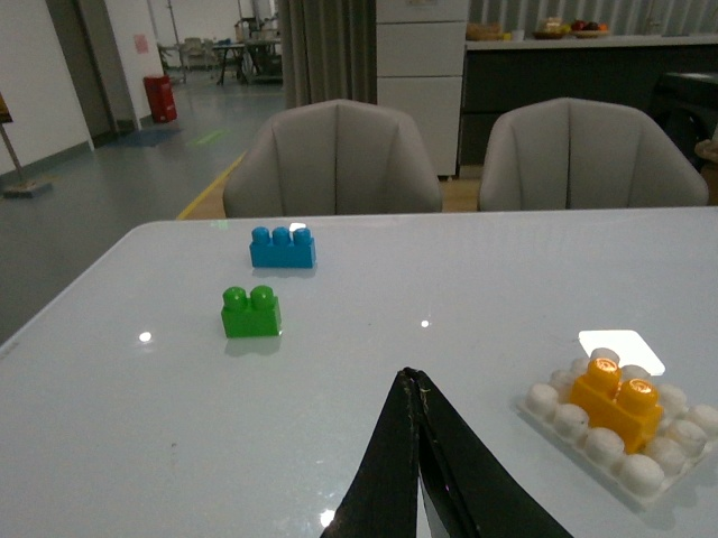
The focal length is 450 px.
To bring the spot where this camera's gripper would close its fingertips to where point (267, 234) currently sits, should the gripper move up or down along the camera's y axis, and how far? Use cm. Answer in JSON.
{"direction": "up", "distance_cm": 8.4}

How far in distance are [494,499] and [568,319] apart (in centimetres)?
55.1

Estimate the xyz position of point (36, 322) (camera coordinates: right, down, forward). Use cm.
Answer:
(-43.5, 6.3, 59.9)

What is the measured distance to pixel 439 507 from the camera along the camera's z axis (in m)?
0.074

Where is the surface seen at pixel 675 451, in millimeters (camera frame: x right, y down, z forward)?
(251, 139, 350)

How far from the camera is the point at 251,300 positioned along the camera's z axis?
527mm

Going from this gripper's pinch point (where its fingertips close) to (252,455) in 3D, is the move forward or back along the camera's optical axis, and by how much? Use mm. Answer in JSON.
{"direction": "forward", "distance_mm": 294}

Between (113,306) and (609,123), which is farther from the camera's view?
(609,123)

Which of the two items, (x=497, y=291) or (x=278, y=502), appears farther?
(x=497, y=291)

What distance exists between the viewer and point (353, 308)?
59.4 centimetres

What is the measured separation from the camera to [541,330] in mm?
541

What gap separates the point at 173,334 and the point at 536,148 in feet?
2.817

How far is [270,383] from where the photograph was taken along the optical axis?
1.554 ft

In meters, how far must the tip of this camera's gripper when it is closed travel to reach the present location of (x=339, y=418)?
0.347

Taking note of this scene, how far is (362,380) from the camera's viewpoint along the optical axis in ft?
1.551

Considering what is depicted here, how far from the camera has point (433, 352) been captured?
1.680 ft

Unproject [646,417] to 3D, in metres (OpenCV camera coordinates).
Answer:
(0.232, 0.114, 0.356)

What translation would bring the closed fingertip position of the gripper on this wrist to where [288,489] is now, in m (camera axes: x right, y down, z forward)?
(-0.066, 0.154, 0.264)

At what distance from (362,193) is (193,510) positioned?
76.7 cm

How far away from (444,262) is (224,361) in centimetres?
36.5

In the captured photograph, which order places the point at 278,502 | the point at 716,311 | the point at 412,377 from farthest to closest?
the point at 716,311, the point at 278,502, the point at 412,377

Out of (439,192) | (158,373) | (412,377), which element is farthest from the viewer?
(439,192)

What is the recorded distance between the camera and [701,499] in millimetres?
342

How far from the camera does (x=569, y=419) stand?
384mm

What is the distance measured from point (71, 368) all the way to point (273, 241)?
30.7cm

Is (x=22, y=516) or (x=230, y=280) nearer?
(x=22, y=516)

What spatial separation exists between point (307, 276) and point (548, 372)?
358 millimetres
